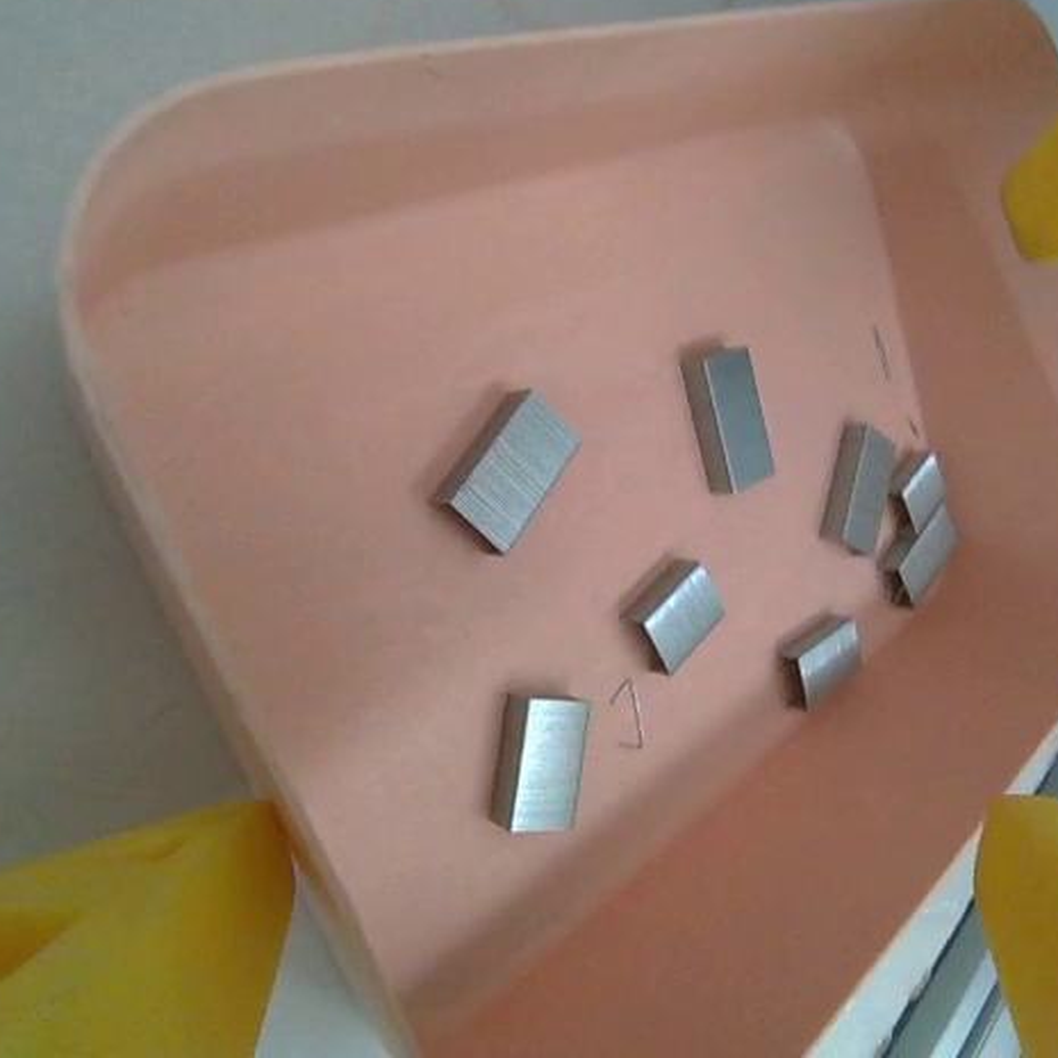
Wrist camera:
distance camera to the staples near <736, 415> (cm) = 16.5
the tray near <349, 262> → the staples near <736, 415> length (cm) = 7.5
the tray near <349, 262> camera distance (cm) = 12.0
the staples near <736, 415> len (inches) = 1.0
